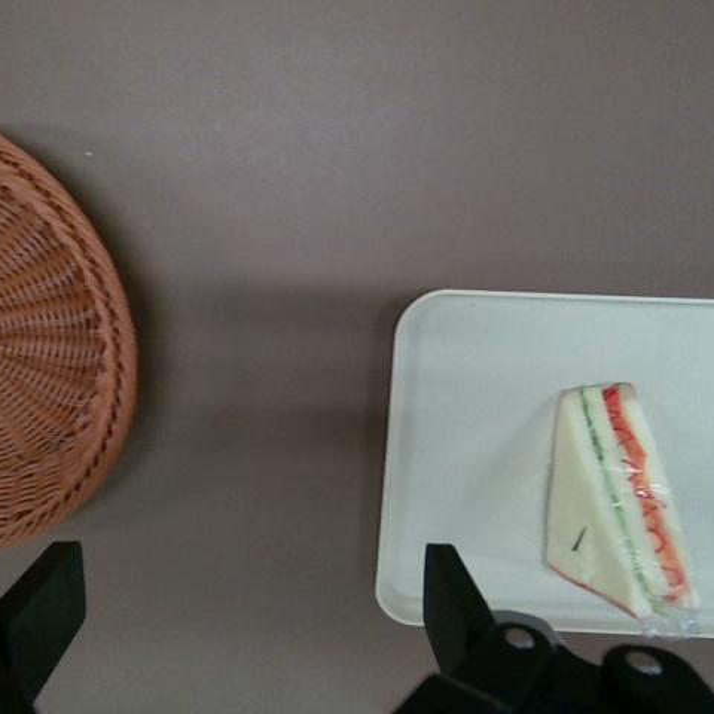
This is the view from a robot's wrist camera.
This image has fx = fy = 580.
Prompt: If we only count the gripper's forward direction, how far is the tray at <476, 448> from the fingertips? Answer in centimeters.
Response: Approx. 24.9 cm.

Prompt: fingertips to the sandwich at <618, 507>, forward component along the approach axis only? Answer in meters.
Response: 0.185 m ahead.

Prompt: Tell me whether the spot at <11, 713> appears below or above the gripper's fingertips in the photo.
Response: The spot at <11, 713> appears below the gripper's fingertips in the photo.

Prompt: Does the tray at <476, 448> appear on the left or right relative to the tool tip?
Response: My answer: right.

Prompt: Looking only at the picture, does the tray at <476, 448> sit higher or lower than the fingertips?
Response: In the picture, the tray at <476, 448> appears higher than the fingertips.

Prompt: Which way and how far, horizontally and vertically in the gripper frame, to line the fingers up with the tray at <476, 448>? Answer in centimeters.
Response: The in-plane displacement from the gripper axis to the tray at <476, 448> amounts to 14.1 cm to the right and 5.0 cm down.

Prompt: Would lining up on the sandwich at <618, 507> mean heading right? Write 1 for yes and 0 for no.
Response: 1

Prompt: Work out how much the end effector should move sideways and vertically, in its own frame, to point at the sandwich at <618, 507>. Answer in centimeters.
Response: Move the gripper 21.1 cm to the right and 6.9 cm down.

